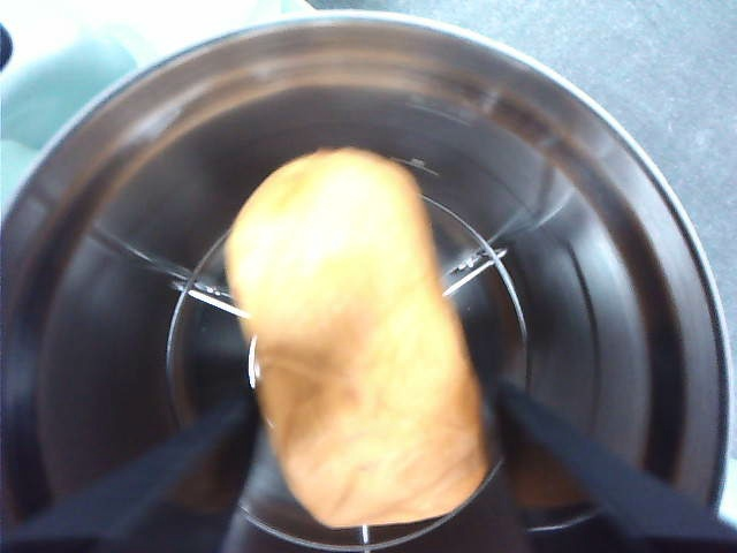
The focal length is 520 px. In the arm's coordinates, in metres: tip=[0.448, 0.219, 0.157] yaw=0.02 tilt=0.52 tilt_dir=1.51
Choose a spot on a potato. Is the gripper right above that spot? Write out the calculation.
Potato: at (370, 400)
Spot straight below the gripper: (381, 399)
Offset right in the image ~ -0.003 m
Offset up in the image ~ 0.001 m
Image right, in the arm's axes = (cos(yaw), sin(yaw)) = (cos(0.02), sin(0.02)) = (1.000, 0.020)
Image up, in the arm's axes = (-sin(yaw), cos(yaw)) = (-0.020, 1.000)
Move = offset right * image right + offset up * image up = -0.003 * (1.000, 0.020) + 0.001 * (-0.020, 1.000) = (-0.003, 0.001) m
Target = tip + move = (0.448, 0.219) + (-0.003, 0.001) = (0.445, 0.220) m
Length of the move = sqrt((-0.003)**2 + 0.001**2) = 0.003 m
Lined up (within 0.02 m)? 0.003 < 0.02, so yes
